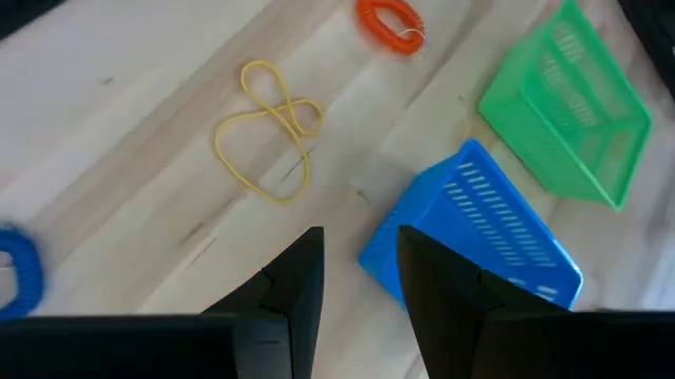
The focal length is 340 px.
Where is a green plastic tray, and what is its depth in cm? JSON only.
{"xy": [563, 108], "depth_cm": 35.0}
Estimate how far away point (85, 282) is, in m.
0.180
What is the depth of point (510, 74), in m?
0.276
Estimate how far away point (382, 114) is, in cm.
26.4
